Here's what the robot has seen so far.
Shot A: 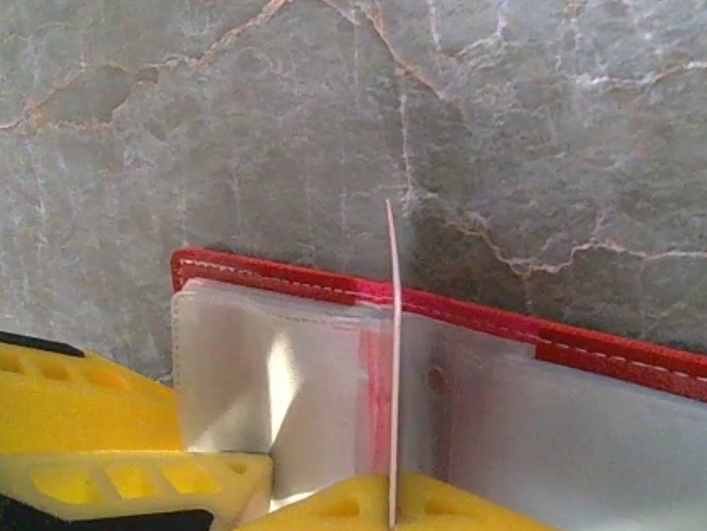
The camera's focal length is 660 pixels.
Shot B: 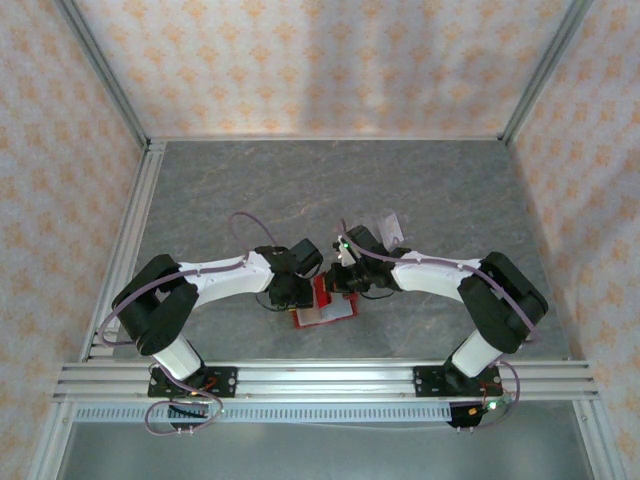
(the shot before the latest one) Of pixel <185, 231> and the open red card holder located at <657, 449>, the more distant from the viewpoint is pixel <185, 231>.
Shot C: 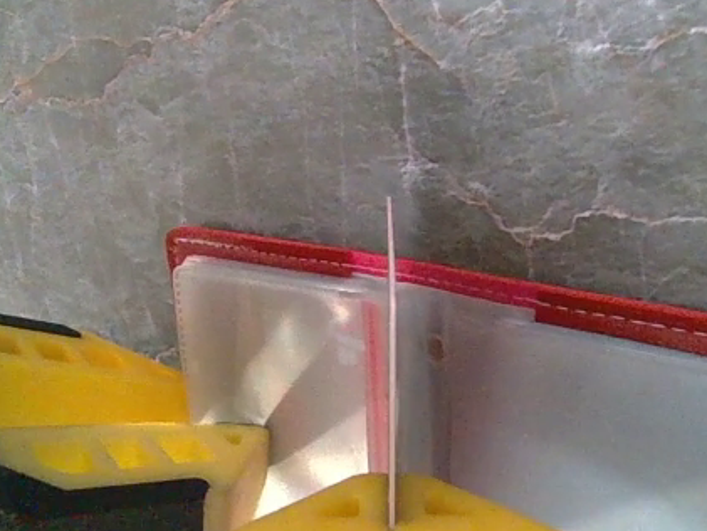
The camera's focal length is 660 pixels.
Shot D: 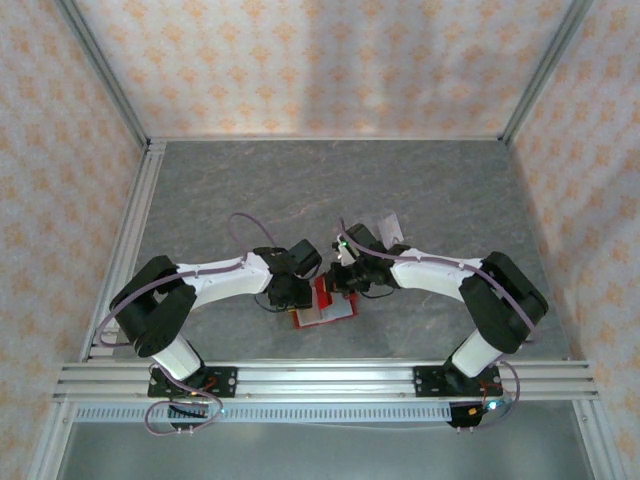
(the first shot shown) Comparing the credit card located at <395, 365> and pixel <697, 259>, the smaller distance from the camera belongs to pixel <697, 259>.
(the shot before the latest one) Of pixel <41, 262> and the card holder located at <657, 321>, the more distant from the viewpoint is pixel <41, 262>.
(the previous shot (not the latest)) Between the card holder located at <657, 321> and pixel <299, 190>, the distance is 79 millimeters.
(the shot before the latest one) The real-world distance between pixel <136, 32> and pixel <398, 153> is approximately 87 millimeters.
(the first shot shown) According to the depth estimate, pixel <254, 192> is 154 millimeters from the camera.
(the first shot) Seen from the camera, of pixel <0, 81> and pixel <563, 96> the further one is pixel <0, 81>.
